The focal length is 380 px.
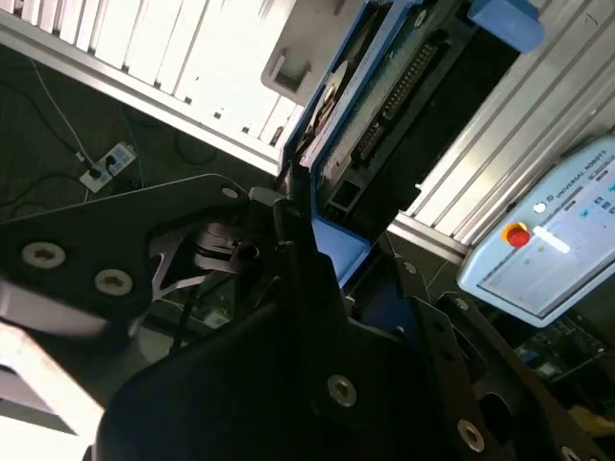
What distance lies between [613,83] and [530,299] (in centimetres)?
34.5

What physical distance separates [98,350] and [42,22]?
0.521 m

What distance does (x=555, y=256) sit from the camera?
59.3cm

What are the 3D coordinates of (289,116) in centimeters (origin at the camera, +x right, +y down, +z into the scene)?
(-2.1, -14.7, 50.0)

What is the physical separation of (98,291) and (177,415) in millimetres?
24

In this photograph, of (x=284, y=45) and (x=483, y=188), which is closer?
(x=284, y=45)

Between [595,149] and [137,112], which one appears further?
[137,112]

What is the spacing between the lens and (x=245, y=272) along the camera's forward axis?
11.1 cm

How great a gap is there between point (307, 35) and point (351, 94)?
13.74 inches

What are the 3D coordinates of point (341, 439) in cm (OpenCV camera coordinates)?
(0.6, 3.4, 6.1)

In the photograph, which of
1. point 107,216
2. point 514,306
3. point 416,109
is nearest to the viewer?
point 107,216

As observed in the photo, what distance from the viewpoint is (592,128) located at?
1.693 ft

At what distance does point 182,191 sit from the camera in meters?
0.098

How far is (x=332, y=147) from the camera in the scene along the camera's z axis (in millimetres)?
141

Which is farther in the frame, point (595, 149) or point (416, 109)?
point (595, 149)

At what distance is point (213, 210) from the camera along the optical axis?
0.325 ft

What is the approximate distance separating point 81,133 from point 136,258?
60.15 inches

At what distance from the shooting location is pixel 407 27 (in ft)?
0.388

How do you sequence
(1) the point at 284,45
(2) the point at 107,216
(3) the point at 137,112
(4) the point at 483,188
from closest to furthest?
1. (2) the point at 107,216
2. (1) the point at 284,45
3. (4) the point at 483,188
4. (3) the point at 137,112

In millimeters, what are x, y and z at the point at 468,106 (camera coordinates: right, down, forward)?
(43, -32, 99)

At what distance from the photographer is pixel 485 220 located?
59.1cm

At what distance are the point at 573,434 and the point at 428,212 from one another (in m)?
0.518

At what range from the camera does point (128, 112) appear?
1.315 m
